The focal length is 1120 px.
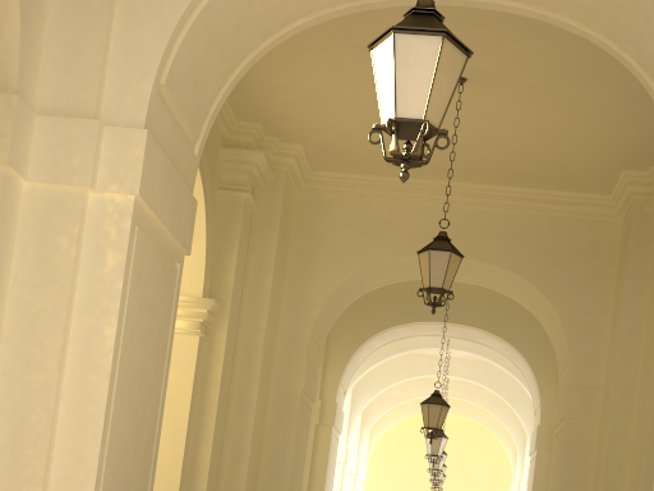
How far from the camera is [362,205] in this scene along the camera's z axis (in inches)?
631

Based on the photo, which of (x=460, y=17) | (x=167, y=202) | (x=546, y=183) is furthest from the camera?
(x=546, y=183)

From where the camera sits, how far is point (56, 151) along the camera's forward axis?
727cm

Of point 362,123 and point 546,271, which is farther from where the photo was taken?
point 546,271

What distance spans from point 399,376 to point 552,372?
9.66 metres

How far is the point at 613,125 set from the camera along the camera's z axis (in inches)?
522

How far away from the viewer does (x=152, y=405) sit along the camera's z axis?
26.3 feet

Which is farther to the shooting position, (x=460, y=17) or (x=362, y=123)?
(x=362, y=123)

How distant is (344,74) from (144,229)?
221 inches

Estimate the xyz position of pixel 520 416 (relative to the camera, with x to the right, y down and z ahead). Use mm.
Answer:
(4941, 4303, 28378)

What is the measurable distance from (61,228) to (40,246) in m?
0.18

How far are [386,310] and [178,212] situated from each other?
1225 cm

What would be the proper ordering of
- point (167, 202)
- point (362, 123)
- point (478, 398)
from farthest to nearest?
point (478, 398) → point (362, 123) → point (167, 202)

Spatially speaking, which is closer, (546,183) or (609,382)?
(609,382)

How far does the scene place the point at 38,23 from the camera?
7418mm

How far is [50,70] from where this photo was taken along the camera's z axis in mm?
7452

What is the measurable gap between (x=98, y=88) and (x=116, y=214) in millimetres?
795

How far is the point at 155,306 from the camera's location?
7905 millimetres

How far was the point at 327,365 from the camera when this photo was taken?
65.8ft

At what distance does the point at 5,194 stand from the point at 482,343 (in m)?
15.0

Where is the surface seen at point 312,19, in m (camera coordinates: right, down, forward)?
(-0.12, -1.65, 8.90)

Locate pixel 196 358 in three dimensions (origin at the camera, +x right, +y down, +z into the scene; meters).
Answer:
(-1.58, 1.35, 13.52)

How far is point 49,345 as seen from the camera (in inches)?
275
